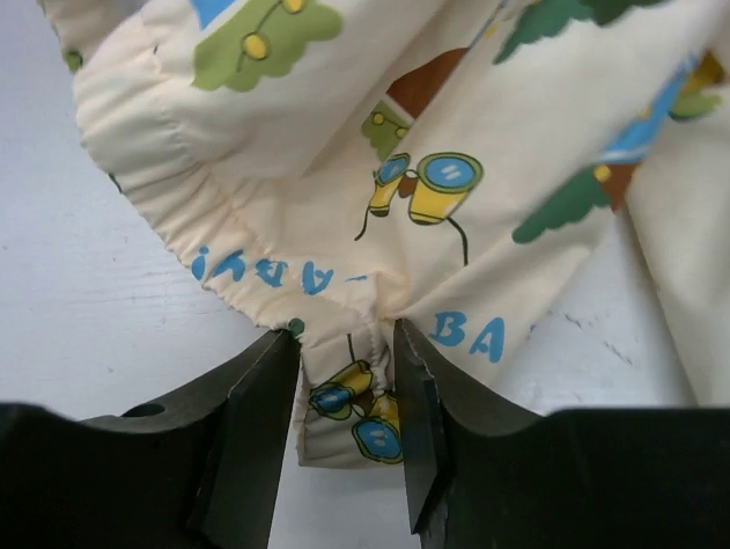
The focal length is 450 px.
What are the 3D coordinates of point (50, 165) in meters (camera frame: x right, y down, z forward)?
(-0.160, -0.056, 0.229)

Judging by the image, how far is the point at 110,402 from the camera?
0.204 m

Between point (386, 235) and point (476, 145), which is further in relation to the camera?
point (386, 235)

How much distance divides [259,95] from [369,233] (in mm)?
57

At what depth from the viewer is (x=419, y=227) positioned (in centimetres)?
12.9

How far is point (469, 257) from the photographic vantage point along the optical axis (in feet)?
0.412

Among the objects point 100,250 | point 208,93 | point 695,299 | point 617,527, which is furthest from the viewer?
point 100,250

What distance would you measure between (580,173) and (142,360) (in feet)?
0.619

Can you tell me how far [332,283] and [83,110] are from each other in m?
0.083

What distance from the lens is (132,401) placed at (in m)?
0.201

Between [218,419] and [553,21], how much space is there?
0.393 feet

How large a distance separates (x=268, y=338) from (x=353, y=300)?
2.9 cm

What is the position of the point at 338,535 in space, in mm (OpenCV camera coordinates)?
(-10, 100, 170)

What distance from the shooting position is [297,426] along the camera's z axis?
0.146m

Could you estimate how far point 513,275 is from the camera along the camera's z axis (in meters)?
0.128

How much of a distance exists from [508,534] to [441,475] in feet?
0.055

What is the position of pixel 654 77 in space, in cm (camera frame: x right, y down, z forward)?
(7.2, -4.9, 11.2)

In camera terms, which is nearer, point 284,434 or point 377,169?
point 284,434

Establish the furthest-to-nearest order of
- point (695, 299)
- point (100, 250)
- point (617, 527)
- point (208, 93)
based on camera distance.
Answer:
point (100, 250) → point (695, 299) → point (208, 93) → point (617, 527)

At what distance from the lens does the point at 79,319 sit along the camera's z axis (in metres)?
0.214

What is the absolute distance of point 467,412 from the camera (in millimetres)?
74

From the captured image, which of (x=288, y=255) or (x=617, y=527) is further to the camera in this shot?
(x=288, y=255)

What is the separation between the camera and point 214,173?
0.449 feet
